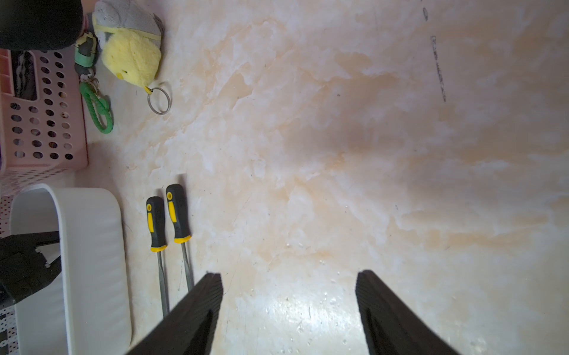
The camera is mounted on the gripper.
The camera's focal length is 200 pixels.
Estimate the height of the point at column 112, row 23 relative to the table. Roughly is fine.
The point at column 112, row 23 is 5 cm above the table.
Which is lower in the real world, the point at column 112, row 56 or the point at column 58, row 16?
Of the point at column 112, row 56 and the point at column 58, row 16, the point at column 112, row 56 is lower.
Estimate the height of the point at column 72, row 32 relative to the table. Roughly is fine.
Measured up from the table, the point at column 72, row 32 is at 6 cm.
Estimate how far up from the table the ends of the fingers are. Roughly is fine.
To bring its tips level with the table, the hand must descend 8 cm.
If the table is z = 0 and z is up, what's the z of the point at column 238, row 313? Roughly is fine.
The point at column 238, row 313 is 0 cm above the table.
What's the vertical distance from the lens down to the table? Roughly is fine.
The lens's height over the table is 17 cm.
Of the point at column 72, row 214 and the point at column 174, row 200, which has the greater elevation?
The one that's higher is the point at column 72, row 214.
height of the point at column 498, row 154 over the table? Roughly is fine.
Relative to the table, the height of the point at column 498, row 154 is 0 cm.
